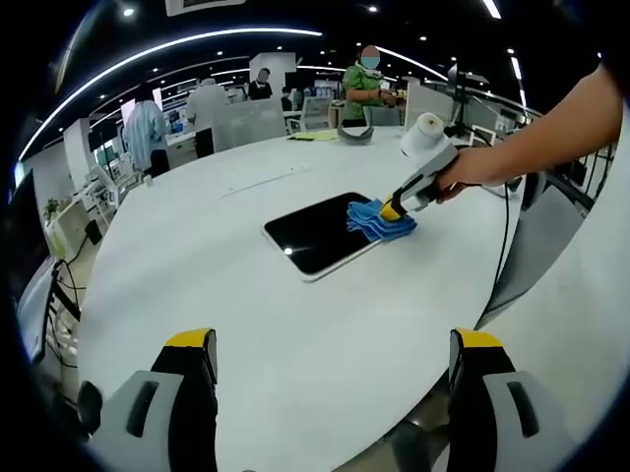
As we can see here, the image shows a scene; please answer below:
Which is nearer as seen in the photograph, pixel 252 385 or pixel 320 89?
pixel 252 385

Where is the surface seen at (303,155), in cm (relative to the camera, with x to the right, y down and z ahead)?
(-9.2, -33.3, 75.8)

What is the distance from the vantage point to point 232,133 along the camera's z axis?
3.285ft

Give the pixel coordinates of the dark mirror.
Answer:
(320, 234)

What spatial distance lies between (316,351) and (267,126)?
4.170 feet

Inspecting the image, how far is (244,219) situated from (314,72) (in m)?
6.492

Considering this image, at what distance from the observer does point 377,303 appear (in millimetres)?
257

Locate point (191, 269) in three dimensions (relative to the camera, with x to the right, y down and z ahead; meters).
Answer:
(-0.233, 0.049, 0.299)

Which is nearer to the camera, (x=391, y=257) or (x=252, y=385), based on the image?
(x=252, y=385)

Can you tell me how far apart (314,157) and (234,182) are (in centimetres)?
31.3

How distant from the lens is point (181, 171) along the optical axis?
75.7 cm

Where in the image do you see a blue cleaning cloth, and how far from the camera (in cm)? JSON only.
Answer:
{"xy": [379, 220], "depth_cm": 35.8}

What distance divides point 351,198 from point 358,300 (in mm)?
266

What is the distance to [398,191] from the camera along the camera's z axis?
0.340m

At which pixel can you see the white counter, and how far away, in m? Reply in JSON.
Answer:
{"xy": [197, 285], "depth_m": 0.274}

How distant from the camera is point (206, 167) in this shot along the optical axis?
0.745 meters

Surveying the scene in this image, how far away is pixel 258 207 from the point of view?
17.61 inches

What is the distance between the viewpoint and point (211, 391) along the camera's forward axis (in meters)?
0.061

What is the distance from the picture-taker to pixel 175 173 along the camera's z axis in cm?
75.0

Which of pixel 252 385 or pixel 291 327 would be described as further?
pixel 291 327
